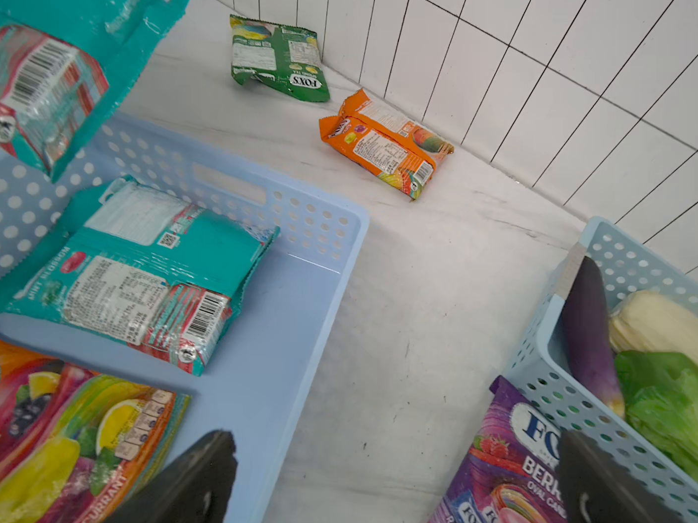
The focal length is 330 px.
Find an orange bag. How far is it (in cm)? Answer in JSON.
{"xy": [370, 133], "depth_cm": 44.5}
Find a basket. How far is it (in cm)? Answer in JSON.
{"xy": [307, 286], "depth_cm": 32.2}
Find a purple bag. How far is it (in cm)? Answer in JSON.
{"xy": [500, 511], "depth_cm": 24.5}
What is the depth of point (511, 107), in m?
0.499
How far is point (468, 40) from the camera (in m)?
0.474
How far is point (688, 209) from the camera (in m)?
0.462
